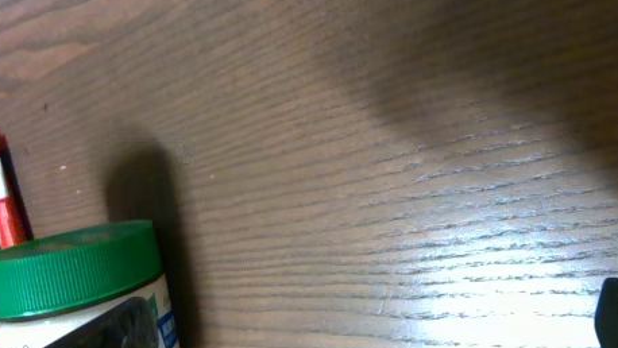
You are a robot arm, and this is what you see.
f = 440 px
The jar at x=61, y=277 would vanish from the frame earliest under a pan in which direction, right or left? Right.
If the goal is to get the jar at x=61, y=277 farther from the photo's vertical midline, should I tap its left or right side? Right.
